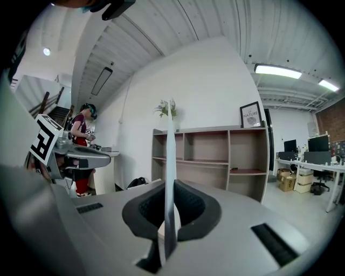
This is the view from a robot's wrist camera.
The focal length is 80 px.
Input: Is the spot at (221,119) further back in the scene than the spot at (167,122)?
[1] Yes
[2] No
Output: 2
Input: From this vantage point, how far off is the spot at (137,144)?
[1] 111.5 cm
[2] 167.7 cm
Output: 1
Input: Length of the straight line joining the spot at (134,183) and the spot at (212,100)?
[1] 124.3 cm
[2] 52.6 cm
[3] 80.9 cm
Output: 1
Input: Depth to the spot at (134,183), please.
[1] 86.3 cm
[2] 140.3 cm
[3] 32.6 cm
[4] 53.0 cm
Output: 1
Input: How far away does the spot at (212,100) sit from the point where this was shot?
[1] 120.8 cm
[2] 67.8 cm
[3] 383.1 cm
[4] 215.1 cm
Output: 2
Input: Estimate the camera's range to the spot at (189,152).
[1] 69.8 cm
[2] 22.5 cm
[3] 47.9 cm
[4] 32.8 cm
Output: 1
